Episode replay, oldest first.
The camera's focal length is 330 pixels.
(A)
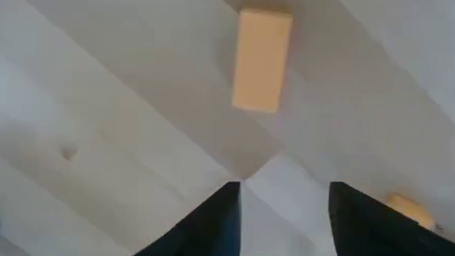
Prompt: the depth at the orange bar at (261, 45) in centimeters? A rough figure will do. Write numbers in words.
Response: twenty centimetres

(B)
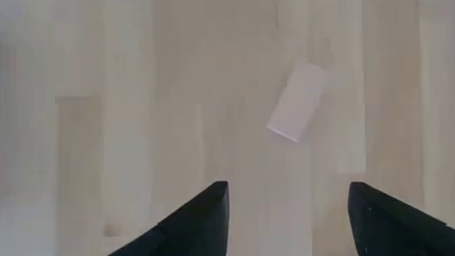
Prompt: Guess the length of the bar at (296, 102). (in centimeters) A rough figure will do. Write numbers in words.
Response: seven centimetres

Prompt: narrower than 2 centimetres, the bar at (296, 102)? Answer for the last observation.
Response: nope

